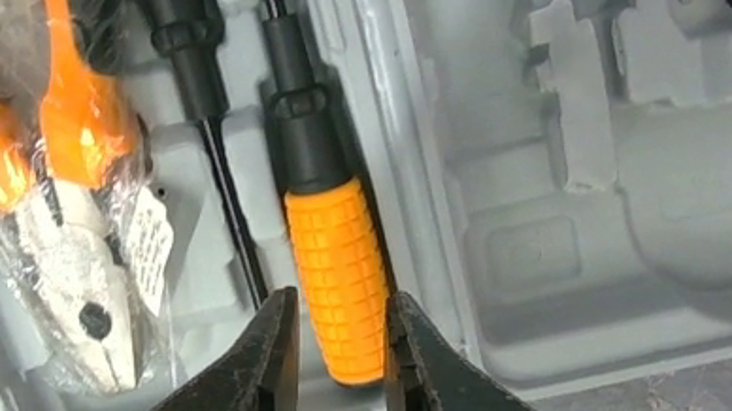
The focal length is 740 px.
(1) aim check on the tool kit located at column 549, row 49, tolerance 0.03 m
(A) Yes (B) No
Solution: (B) No
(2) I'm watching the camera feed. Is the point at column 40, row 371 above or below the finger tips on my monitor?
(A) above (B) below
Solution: (B) below
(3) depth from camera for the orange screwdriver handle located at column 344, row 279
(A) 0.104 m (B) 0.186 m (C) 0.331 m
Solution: (B) 0.186 m
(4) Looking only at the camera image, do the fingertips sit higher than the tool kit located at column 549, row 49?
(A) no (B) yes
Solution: (A) no
